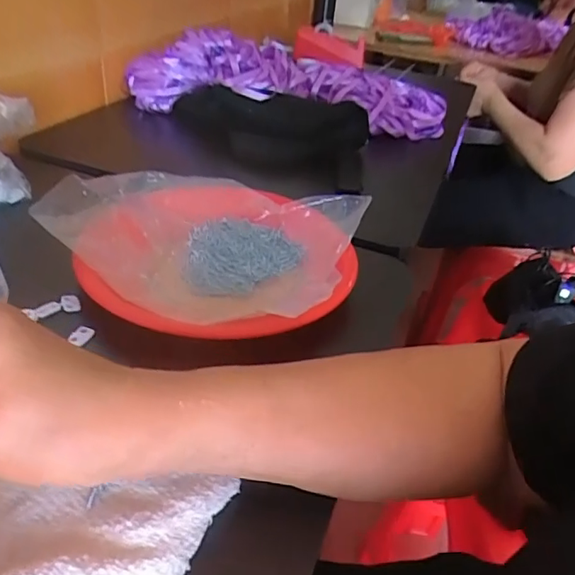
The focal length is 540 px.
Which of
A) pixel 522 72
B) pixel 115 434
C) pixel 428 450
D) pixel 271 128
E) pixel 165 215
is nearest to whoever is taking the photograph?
pixel 115 434

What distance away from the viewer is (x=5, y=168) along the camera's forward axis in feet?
1.697

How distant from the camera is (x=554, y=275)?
938 mm

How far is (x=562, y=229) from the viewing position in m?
1.173

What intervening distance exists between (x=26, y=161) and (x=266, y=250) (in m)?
0.326

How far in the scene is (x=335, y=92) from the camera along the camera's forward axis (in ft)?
2.687

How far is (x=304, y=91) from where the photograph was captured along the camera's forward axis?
835mm

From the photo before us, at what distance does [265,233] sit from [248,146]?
202 millimetres

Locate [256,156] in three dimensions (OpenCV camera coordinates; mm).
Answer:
(-39, -165, 677)

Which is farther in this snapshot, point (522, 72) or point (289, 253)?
point (522, 72)

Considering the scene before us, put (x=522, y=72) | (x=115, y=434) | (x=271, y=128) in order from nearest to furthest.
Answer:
(x=115, y=434), (x=271, y=128), (x=522, y=72)

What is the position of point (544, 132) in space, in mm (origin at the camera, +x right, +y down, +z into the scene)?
(500, -302, 1050)

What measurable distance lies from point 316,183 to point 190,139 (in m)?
0.199

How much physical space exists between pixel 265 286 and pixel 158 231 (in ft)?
0.362

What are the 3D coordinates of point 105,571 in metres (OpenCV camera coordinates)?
(-0.077, 0.120, 0.229)

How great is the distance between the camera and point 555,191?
108.8 cm

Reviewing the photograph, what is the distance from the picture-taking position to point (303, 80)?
812 mm

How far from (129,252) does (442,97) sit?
0.620m

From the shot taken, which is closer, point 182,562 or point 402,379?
point 182,562

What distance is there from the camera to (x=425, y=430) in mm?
283

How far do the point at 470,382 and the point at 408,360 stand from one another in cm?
3.7

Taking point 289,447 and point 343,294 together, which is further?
point 343,294

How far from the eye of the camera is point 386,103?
830mm
